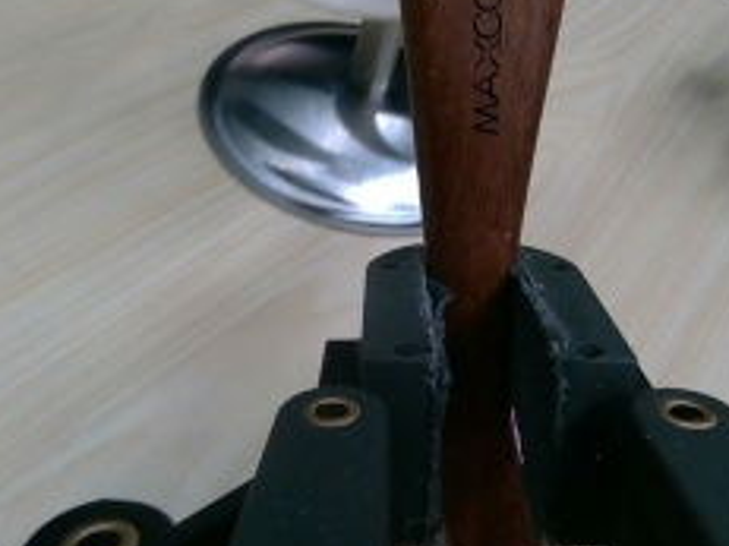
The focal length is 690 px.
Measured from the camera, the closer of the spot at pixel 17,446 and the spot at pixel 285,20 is the spot at pixel 17,446.
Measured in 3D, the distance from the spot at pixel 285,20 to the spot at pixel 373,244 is 156 mm.
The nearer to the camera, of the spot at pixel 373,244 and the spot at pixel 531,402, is the spot at pixel 531,402.
